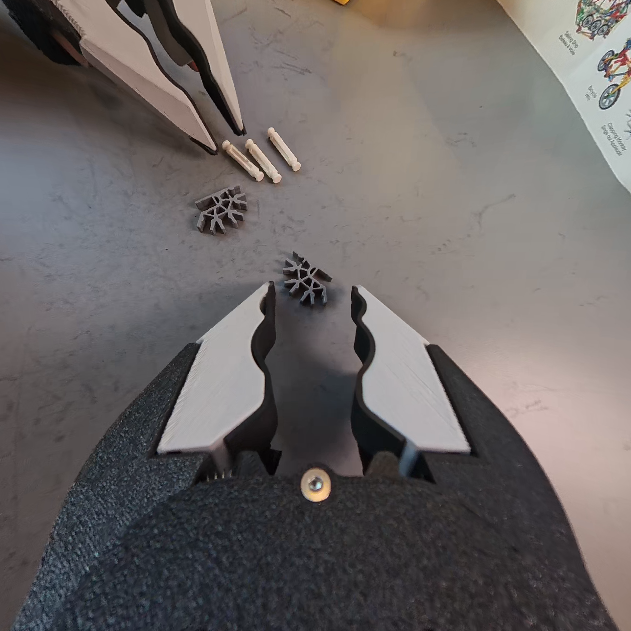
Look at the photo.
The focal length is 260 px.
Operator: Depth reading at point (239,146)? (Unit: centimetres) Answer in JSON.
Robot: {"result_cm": 17.6}
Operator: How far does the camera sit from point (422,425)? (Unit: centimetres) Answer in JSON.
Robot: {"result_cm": 6.7}
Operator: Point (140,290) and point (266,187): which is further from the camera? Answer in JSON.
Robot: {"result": "point (266,187)"}
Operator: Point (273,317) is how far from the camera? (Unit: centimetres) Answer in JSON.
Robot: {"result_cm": 13.5}
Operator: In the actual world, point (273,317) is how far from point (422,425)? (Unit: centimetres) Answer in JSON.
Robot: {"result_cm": 8.8}
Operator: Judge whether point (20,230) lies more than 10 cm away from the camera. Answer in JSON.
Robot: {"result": true}
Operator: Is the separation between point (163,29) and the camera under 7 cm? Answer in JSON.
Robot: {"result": false}
